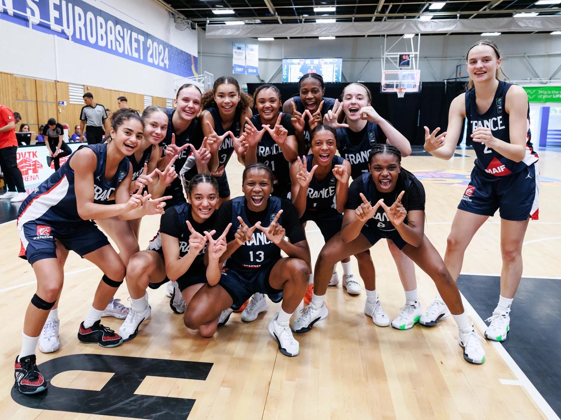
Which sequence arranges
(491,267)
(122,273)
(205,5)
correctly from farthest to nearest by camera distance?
(205,5) > (491,267) > (122,273)

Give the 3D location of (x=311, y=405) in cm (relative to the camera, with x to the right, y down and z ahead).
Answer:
(16, 99, 226)

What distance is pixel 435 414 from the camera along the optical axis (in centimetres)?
220

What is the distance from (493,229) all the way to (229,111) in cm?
430

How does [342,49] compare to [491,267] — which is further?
[342,49]

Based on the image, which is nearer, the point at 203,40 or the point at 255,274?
the point at 255,274

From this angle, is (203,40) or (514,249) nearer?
(514,249)

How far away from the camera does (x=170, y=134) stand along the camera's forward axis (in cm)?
341

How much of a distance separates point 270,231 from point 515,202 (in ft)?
5.23

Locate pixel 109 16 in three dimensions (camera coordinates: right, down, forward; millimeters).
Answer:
(-5168, -5857, 13348)

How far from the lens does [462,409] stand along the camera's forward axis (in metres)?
2.24

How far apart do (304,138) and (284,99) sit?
19.7 meters

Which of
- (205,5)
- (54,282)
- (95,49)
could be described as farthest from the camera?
(205,5)

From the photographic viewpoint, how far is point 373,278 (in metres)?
3.26

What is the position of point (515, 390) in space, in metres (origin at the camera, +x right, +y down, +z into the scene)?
(1.26, 0.97, 2.40)

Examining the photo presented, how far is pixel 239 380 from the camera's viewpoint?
2.49m

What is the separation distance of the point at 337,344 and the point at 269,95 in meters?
1.82

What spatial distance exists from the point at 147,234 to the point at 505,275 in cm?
413

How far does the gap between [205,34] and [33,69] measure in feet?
44.5

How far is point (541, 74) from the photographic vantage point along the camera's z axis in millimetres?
22256

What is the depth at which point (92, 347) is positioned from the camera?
9.22ft

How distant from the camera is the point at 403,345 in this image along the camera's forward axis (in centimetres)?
293

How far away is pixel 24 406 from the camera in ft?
7.22
